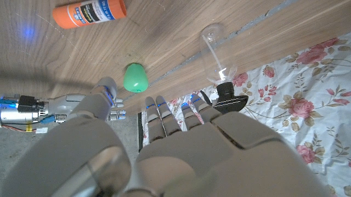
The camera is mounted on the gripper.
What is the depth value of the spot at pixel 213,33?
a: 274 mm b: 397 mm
a
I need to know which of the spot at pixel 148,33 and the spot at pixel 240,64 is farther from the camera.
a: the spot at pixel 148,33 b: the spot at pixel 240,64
b
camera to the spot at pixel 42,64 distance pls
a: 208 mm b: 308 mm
b
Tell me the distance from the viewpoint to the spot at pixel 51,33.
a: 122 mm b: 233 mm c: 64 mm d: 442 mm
b
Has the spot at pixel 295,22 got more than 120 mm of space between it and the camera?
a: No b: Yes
b
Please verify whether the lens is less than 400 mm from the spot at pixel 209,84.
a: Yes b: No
b
